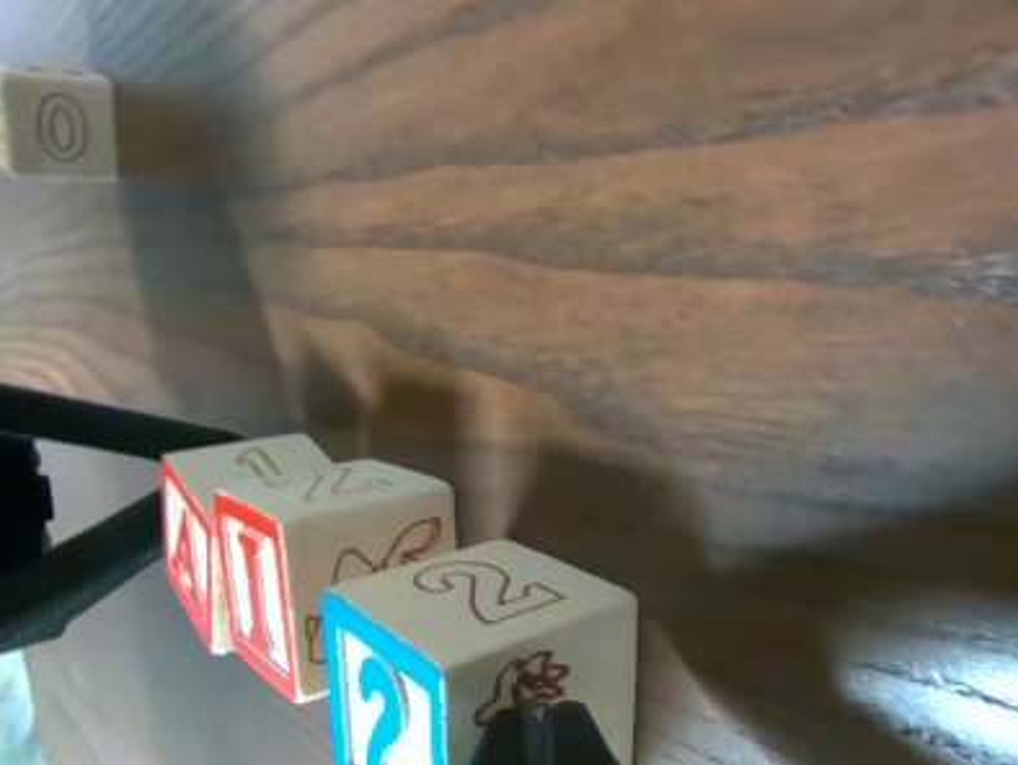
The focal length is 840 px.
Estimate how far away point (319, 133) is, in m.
0.15
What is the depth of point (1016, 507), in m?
0.07
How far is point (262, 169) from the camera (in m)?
0.18
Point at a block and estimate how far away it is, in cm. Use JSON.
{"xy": [481, 631], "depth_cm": 9.5}
